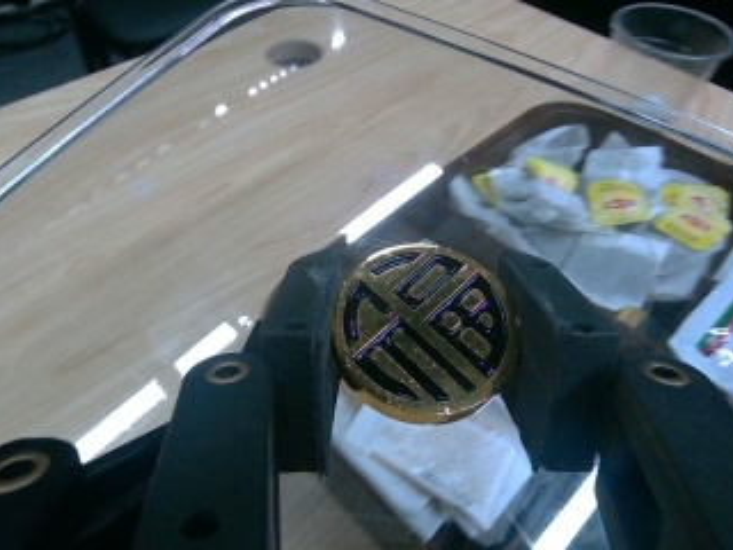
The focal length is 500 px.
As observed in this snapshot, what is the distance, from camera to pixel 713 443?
0.186 ft

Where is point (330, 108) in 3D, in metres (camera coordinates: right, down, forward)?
(-0.028, -0.130, 0.390)

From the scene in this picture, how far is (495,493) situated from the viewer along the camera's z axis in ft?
0.60

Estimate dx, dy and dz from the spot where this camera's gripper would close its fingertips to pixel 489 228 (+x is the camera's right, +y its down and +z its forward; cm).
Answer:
(4.9, -3.1, 13.0)

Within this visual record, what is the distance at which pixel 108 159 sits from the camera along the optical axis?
34.8 centimetres

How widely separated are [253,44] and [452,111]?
197mm

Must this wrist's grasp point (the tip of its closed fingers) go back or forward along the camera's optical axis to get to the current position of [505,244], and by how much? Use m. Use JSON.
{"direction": "forward", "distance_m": 0.123}

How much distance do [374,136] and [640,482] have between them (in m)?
0.33

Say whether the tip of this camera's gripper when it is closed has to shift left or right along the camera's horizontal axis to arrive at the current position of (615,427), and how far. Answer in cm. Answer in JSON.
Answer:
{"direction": "right", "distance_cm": 2.5}

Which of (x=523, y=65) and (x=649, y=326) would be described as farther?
(x=523, y=65)

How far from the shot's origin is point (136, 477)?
0.07 metres

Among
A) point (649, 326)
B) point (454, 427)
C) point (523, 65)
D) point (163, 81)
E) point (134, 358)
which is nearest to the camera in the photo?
point (454, 427)

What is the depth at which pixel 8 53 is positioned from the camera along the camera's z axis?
1556 millimetres

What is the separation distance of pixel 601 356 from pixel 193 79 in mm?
422

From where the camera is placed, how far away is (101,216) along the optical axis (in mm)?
314

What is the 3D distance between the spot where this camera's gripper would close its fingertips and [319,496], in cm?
13.6

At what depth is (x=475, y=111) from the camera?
393mm

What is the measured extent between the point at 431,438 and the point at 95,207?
0.26 meters

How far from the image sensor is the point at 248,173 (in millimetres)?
341

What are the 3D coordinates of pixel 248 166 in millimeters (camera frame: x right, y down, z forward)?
(-82, -75, 345)

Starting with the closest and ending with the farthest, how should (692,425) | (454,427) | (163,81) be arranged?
(692,425)
(454,427)
(163,81)

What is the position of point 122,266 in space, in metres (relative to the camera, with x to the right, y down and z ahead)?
(-0.141, -0.005, 0.288)

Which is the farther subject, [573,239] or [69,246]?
[69,246]

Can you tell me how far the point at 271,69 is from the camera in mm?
424

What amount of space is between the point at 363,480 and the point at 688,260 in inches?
7.47

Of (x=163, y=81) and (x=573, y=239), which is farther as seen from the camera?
(x=163, y=81)

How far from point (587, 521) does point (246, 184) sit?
10.63 inches
